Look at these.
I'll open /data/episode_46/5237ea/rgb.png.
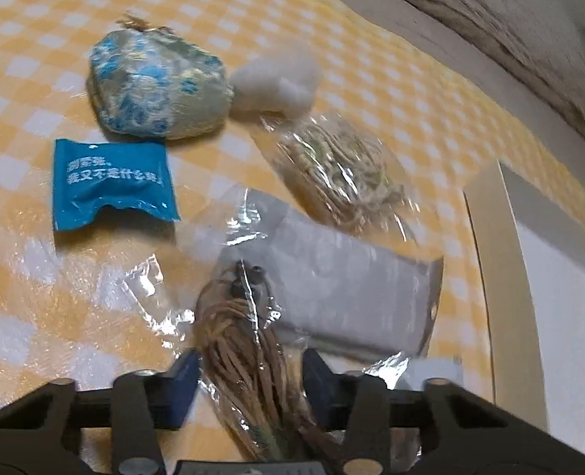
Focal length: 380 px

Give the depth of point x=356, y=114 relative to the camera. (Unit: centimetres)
34.6 cm
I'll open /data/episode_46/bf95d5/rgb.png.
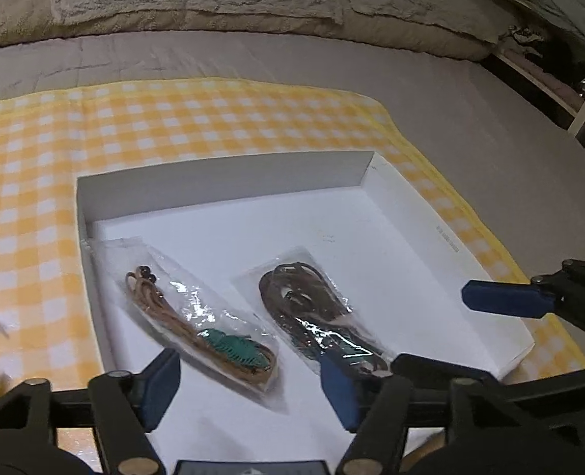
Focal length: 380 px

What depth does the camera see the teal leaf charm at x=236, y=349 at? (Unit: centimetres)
23.0 cm
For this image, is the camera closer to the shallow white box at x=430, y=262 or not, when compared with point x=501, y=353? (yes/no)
No
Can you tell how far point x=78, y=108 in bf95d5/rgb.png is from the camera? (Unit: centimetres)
41.6 cm
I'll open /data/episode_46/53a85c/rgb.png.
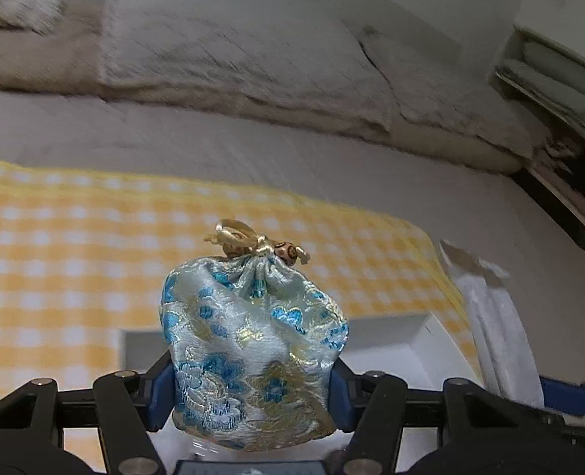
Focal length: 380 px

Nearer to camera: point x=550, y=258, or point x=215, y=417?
Point x=215, y=417
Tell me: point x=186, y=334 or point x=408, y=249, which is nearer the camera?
Point x=186, y=334
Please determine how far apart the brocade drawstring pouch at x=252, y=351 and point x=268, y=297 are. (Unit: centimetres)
2.1 cm
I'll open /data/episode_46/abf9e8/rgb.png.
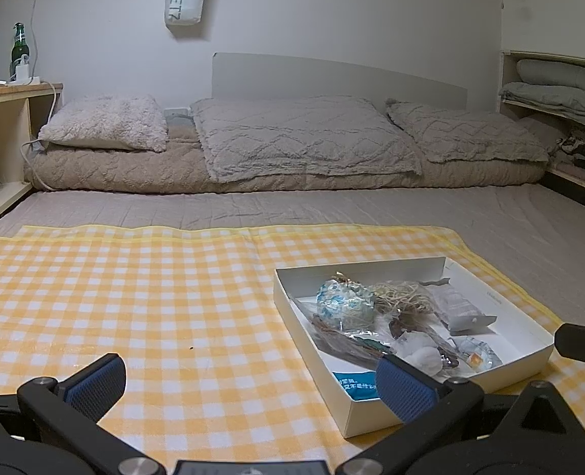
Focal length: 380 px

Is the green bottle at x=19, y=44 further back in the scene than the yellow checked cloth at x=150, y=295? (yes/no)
Yes
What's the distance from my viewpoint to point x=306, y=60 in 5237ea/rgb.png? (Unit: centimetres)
27.2 cm
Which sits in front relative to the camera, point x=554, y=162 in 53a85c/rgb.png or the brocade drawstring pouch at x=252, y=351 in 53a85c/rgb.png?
The brocade drawstring pouch at x=252, y=351 in 53a85c/rgb.png
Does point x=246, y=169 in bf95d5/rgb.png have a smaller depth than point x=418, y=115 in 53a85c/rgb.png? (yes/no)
Yes
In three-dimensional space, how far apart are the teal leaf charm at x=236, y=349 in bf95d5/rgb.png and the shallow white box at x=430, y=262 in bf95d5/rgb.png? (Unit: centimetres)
23.8 cm
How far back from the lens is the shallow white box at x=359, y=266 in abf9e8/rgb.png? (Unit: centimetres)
58.2 cm
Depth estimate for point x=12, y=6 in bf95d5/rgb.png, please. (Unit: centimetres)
49.9 cm
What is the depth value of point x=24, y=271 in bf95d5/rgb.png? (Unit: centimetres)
24.8 cm
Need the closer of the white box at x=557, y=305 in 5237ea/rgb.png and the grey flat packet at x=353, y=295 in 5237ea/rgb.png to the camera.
The grey flat packet
